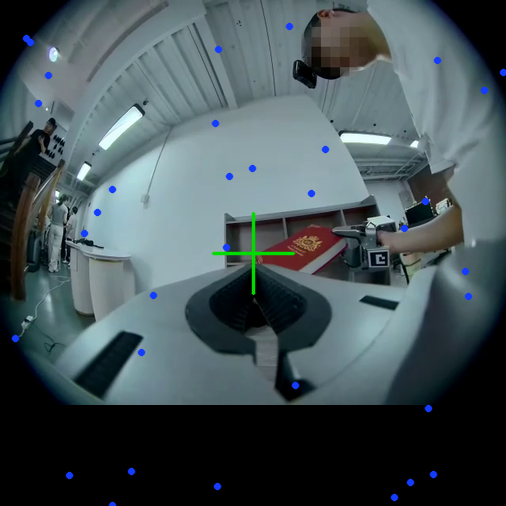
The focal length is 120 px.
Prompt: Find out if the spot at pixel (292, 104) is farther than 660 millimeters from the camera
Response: yes

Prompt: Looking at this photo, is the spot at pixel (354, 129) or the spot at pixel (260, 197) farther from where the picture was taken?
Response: the spot at pixel (354, 129)

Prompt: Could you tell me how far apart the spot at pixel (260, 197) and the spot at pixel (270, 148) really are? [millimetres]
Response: approximately 448 millimeters

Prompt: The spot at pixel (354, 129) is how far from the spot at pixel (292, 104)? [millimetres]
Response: approximately 1559 millimeters

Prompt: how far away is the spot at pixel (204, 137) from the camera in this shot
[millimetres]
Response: approximately 1191 millimeters

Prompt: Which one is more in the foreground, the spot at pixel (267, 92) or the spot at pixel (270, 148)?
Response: the spot at pixel (270, 148)

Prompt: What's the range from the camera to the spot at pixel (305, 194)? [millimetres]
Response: approximately 745 millimeters

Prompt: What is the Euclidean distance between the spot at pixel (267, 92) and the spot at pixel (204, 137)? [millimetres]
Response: approximately 1028 millimeters

